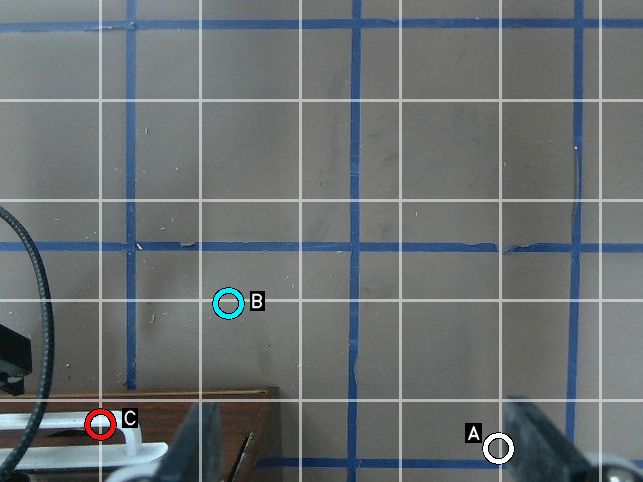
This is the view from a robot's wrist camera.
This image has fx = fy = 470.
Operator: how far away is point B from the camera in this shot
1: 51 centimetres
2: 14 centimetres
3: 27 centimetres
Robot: 1
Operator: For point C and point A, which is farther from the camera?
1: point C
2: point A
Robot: 2
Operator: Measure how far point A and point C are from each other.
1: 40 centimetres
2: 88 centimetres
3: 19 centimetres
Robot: 1
